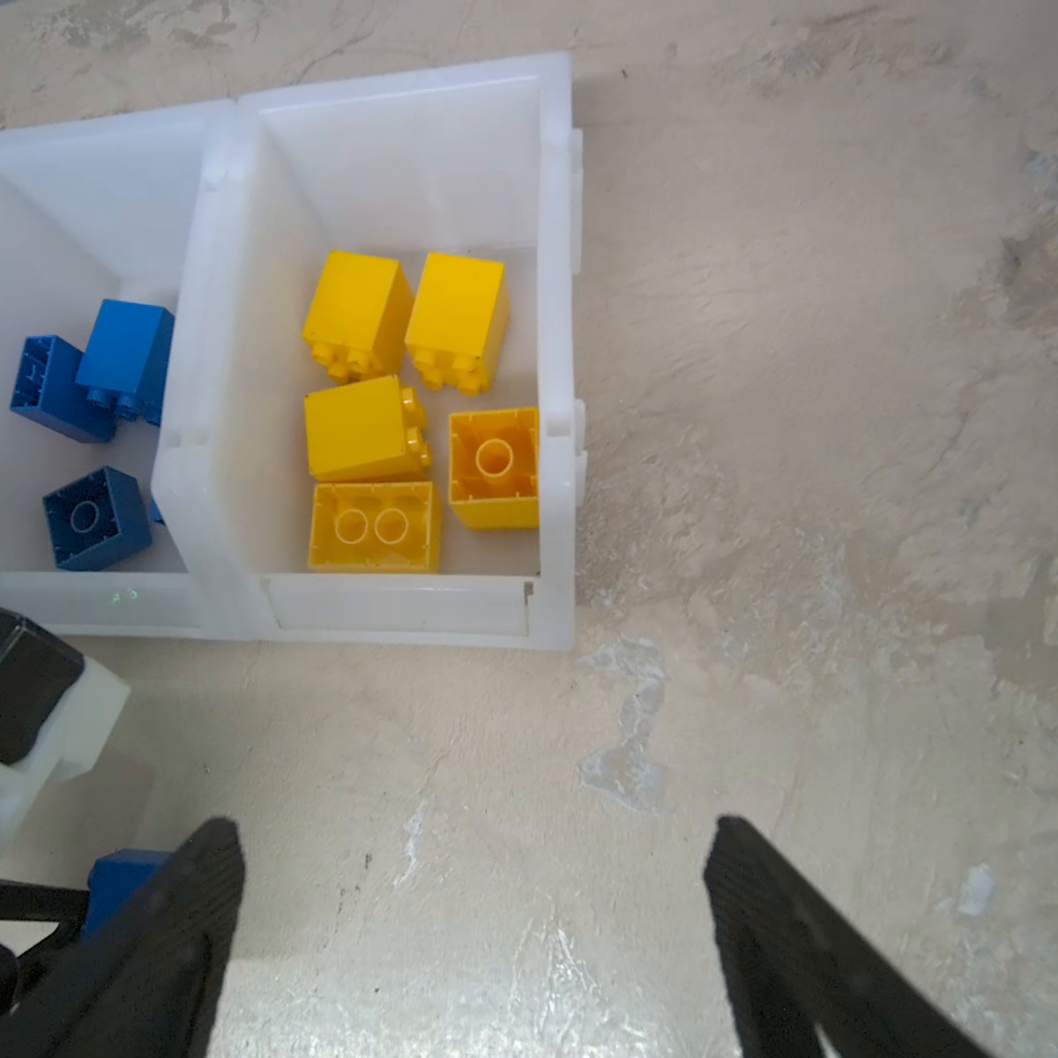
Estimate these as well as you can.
Locate the large yellow lego located at (364,420) first; is the blue lego located at (93,512) on its left or right side in the image? Answer: left
Is the large yellow lego located at (364,420) narrow enough to go between the gripper's fingers at their full opening of 0.84 inches? Answer: No
